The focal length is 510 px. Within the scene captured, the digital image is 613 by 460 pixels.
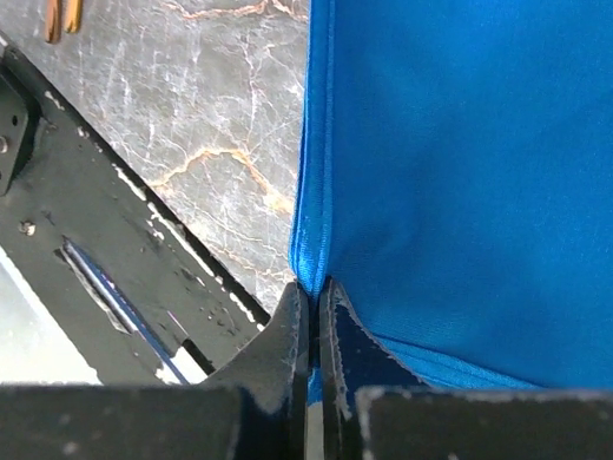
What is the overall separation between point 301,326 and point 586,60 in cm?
11.3

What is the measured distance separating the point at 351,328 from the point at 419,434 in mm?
73

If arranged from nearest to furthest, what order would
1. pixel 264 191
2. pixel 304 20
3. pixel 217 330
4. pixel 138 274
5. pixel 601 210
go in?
pixel 601 210 → pixel 304 20 → pixel 264 191 → pixel 217 330 → pixel 138 274

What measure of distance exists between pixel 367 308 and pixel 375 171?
50 mm

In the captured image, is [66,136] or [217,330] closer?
[217,330]

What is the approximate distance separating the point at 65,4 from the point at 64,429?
30.4cm

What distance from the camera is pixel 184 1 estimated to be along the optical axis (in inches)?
9.19

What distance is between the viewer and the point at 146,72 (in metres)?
0.252

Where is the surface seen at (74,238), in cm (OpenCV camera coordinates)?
(-13.3, 0.5, 29.7)

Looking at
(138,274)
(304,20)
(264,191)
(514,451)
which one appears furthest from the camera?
(138,274)

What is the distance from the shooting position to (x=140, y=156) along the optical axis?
0.863ft

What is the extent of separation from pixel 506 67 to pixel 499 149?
0.082ft

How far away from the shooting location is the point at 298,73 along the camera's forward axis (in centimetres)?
20.5

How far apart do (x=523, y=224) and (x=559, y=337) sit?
0.126ft

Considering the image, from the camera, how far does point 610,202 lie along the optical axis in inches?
5.75

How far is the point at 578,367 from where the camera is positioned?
0.159m

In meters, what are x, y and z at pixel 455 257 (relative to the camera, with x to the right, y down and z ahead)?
(0.051, 0.009, 0.171)

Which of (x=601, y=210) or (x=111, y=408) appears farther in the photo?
(x=601, y=210)

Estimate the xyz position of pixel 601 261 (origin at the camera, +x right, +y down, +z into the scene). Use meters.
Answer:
(0.089, 0.009, 0.150)

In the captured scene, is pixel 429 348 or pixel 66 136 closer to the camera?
pixel 429 348

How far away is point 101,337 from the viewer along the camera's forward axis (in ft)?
0.961

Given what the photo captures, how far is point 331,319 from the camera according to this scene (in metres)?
0.110

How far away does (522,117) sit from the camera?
0.509 feet
